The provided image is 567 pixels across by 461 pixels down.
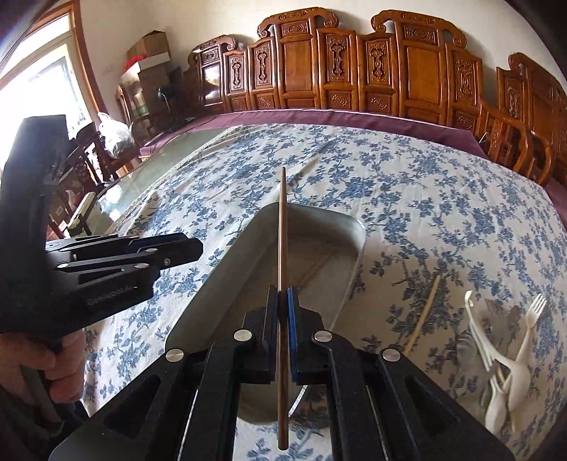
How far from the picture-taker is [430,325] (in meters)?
0.17

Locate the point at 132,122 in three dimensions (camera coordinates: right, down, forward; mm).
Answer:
(-1092, -851, 1147)

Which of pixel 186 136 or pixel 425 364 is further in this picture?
pixel 186 136

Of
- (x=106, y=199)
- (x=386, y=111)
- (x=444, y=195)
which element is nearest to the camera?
(x=444, y=195)

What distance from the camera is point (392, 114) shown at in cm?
89.4

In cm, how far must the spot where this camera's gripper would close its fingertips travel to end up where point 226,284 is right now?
10.9

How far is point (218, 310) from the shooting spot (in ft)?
0.70

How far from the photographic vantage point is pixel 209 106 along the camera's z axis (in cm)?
140.9

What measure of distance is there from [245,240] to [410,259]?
19.5 cm

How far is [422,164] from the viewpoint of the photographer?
36.0 cm

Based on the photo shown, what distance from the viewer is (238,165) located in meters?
0.46

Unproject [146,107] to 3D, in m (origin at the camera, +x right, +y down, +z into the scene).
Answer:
(-1.092, -1.055, 1.262)

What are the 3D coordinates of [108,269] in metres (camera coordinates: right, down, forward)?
(-0.087, 0.015, 0.084)

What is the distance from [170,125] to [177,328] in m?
1.73

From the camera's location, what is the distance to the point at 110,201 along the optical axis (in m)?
0.51

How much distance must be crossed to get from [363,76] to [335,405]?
126.9cm

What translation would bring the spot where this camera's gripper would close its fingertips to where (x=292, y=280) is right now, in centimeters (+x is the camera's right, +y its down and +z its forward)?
(1.0, 0.9, 11.2)

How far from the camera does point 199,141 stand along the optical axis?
64.8 cm

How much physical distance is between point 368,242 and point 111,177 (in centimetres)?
148.9

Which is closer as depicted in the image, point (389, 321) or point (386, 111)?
point (389, 321)

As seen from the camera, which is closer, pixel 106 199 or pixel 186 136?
pixel 106 199

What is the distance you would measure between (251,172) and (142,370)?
1.273 ft

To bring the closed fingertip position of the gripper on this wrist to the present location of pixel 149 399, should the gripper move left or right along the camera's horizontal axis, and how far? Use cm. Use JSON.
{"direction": "left", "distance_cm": 4.4}

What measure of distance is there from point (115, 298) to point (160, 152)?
81.8 centimetres

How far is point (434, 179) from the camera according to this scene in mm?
323

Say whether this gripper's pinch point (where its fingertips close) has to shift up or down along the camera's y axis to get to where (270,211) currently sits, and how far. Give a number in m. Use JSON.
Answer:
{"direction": "up", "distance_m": 0.069}

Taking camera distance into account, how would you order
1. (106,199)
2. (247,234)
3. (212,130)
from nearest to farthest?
1. (247,234)
2. (106,199)
3. (212,130)
